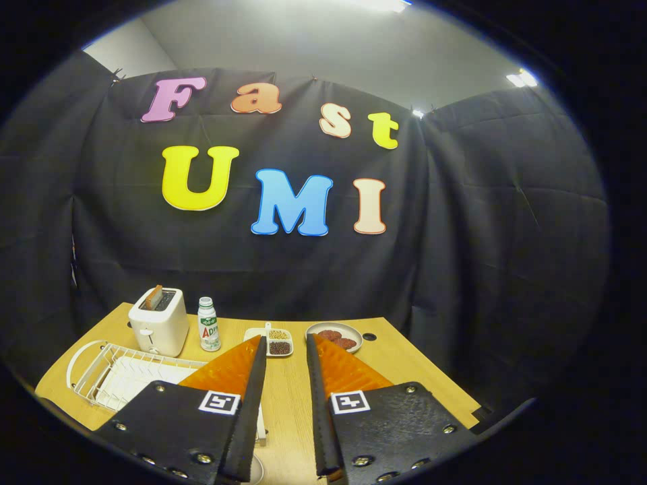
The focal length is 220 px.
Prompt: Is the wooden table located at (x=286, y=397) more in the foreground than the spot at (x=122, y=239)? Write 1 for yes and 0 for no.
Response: 1

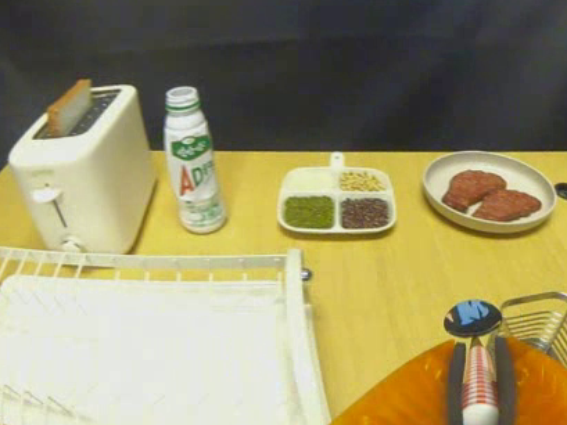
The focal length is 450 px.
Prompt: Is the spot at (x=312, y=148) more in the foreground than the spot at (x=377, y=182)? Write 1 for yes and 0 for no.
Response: 0

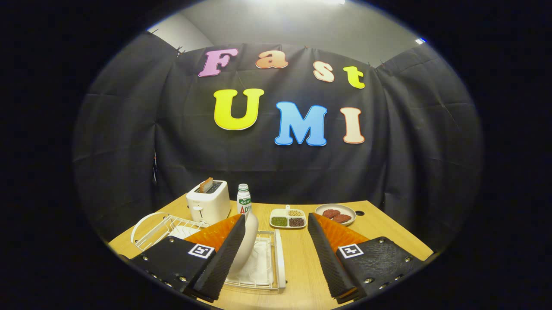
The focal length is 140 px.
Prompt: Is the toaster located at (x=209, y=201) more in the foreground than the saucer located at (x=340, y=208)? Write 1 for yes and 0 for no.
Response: 1

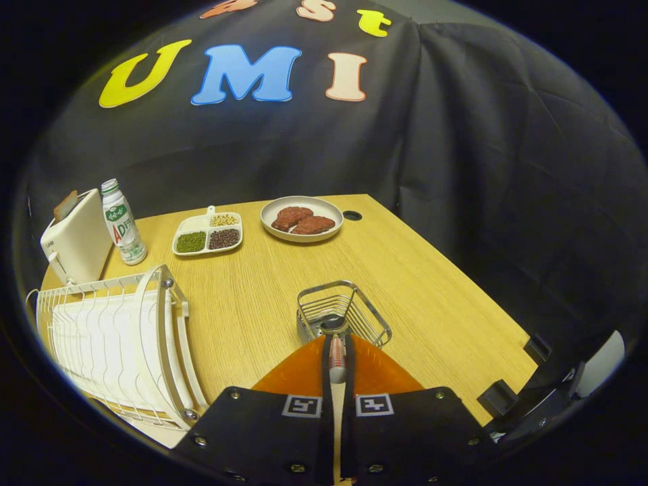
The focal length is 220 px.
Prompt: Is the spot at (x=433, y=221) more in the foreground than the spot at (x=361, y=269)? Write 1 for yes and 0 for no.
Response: 0

